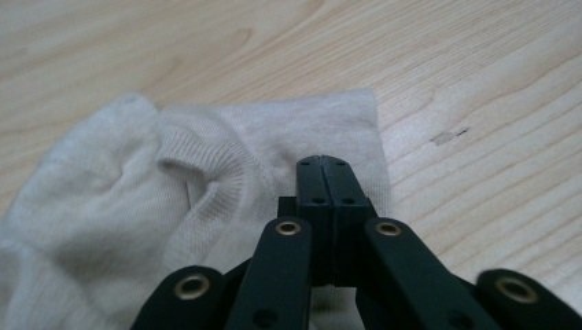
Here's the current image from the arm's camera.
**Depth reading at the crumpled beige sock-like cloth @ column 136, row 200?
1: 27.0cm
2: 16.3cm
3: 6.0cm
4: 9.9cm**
4

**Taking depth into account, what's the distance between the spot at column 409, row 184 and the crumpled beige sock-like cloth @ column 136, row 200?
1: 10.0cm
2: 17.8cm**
1

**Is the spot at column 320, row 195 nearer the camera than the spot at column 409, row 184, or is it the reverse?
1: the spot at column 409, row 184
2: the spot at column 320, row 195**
2

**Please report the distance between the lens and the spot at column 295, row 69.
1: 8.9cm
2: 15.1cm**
2

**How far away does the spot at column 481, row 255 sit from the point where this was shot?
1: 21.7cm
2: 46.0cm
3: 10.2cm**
3

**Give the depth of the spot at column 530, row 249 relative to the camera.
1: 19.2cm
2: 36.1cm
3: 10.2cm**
3

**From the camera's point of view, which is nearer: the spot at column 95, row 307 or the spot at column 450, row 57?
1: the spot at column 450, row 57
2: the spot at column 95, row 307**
2

